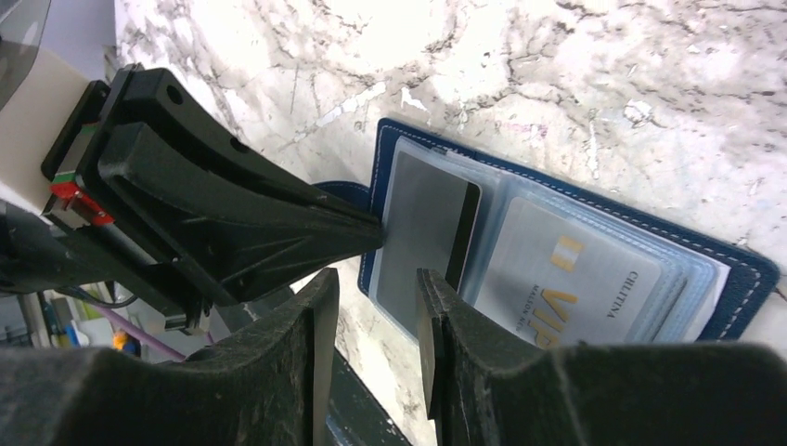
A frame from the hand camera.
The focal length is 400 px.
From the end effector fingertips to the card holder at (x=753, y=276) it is 11.4 cm.
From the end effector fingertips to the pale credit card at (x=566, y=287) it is 6.8 cm.
